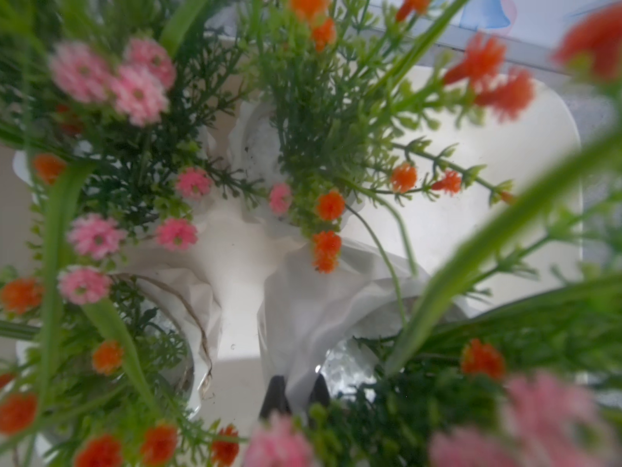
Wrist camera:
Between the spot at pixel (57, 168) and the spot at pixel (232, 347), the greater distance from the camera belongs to the spot at pixel (232, 347).
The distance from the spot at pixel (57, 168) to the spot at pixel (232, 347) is 17.2 centimeters.
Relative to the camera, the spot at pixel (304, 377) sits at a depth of 8.3 centimeters.
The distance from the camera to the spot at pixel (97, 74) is 5.3 centimeters.
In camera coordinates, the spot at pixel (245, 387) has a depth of 20.9 centimeters.
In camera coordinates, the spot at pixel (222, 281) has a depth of 20.7 centimeters.
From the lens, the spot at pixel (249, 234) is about 21.4 centimeters away.
